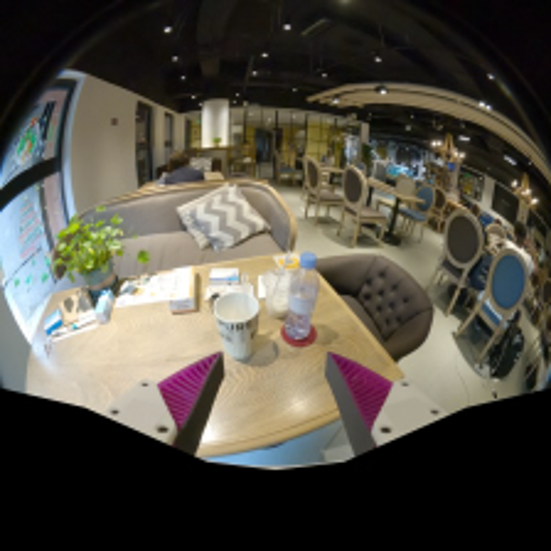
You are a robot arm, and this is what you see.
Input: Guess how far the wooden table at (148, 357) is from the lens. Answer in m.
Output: 0.42
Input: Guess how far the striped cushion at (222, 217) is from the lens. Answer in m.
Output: 1.31
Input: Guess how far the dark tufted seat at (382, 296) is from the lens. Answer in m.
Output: 0.92
